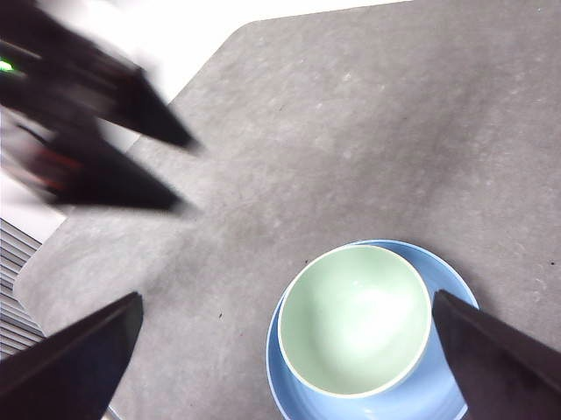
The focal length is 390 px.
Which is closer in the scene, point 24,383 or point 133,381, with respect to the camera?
point 24,383

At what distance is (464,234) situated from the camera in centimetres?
39.8

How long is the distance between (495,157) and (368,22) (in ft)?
1.361

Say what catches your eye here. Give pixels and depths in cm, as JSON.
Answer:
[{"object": "bowl", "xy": [355, 319], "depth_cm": 38.7}]

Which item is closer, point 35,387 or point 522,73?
point 35,387

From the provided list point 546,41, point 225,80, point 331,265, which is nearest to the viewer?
point 331,265

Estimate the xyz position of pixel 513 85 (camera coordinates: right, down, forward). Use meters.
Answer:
(0.275, -0.151, 0.484)

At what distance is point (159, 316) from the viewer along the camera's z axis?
1.683ft

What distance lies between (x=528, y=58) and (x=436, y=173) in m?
0.205

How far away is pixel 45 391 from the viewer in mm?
81

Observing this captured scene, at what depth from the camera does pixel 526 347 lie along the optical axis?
86 millimetres

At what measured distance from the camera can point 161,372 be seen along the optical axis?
0.459m

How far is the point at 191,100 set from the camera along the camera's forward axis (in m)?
0.853

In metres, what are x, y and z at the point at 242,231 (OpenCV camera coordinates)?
(-0.062, 0.031, 0.541)

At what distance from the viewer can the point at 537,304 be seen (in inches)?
13.08

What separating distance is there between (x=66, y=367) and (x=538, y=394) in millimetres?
98

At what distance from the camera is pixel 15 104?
0.183m

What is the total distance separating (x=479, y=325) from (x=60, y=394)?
0.097 m
